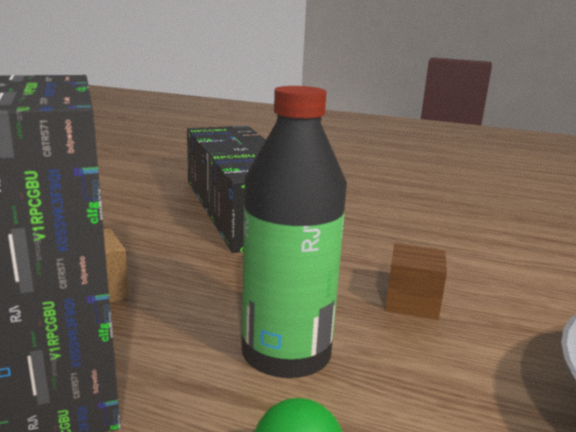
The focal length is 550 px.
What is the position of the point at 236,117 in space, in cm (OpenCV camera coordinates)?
(-10.0, -19.2, 106.7)

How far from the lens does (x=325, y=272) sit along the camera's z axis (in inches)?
13.10

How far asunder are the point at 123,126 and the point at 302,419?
2.623 feet

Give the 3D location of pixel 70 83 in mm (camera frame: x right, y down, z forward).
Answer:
(-117, -71, 293)

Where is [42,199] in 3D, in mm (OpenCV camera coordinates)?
(-110, -7, 244)

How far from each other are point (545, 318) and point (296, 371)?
0.702ft

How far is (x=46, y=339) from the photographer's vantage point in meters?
0.269

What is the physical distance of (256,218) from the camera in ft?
1.054

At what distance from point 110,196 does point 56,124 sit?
41.8cm

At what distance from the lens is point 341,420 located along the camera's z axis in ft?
1.052

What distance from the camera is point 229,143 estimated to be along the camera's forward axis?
0.613 meters

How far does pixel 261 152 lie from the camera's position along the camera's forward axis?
0.322 m

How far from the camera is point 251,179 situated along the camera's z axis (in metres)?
0.321

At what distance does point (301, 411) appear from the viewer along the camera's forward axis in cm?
26.0

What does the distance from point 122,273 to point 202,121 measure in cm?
64.2

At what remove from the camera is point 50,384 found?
0.279 metres

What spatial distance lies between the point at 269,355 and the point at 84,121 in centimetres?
18.7

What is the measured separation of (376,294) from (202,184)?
0.251 meters
